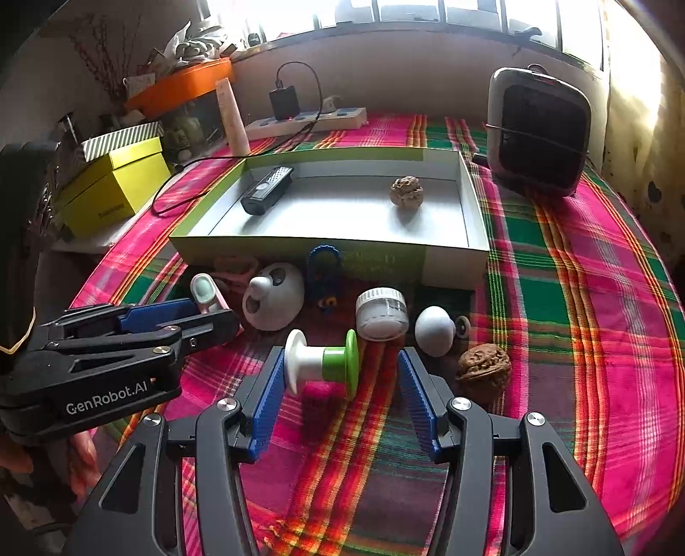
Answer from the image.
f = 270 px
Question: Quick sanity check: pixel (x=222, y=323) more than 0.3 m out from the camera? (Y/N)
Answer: N

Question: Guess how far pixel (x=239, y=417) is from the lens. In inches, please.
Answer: 2.8

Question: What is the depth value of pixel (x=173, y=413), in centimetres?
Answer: 12.4

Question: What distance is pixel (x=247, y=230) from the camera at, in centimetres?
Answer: 23.1

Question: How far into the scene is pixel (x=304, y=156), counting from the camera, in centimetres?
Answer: 26.3

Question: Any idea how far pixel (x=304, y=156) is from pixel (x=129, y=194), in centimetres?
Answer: 33.5

